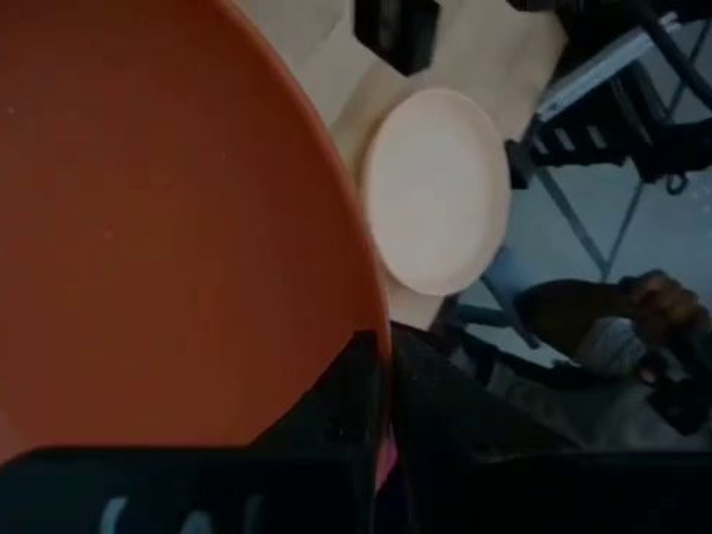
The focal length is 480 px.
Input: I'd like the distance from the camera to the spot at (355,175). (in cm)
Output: 41.0 centimetres
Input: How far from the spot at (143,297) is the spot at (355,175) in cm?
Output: 29.2 centimetres
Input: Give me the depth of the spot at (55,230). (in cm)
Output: 13.4 centimetres
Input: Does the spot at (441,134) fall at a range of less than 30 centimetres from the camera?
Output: no
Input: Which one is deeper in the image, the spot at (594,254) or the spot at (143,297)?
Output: the spot at (594,254)
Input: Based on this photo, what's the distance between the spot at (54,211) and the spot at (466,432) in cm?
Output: 12.7 centimetres
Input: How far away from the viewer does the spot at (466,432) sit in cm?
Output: 6.2 centimetres
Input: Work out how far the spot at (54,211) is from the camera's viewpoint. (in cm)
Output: 13.2 centimetres
